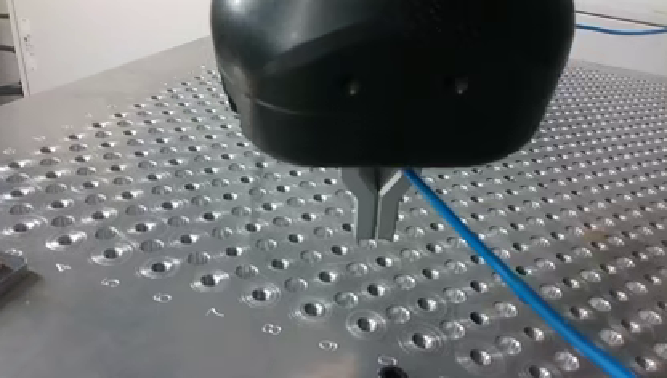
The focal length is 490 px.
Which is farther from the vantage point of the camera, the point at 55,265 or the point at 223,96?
the point at 223,96

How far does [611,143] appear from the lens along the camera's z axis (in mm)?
390

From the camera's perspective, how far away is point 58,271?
0.175m

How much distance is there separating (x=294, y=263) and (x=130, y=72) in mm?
258

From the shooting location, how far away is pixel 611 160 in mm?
355

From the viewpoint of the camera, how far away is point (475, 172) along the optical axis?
0.307 meters

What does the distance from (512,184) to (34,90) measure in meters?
1.666

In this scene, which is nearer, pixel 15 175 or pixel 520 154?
pixel 15 175

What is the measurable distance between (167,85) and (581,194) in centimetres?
29.3

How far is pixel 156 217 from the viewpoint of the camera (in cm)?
21.3

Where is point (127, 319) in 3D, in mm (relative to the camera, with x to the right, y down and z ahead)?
(-67, 43, 159)

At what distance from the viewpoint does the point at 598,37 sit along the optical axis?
42.37 inches

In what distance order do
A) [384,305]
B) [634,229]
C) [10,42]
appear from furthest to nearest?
[10,42] → [634,229] → [384,305]

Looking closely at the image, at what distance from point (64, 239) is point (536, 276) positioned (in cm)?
19.6

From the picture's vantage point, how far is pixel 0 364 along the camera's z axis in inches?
5.42

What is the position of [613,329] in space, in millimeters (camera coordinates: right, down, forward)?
(109, 55, 187)

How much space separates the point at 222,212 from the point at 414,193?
0.346 ft

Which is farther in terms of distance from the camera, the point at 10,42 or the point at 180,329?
the point at 10,42

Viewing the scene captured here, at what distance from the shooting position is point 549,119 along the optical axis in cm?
42.2

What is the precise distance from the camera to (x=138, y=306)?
6.48 inches

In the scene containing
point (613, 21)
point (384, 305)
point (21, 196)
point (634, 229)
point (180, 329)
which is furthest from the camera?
point (613, 21)

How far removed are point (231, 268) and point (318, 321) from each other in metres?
0.042

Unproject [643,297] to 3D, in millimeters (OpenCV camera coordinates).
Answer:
(134, 47, 209)
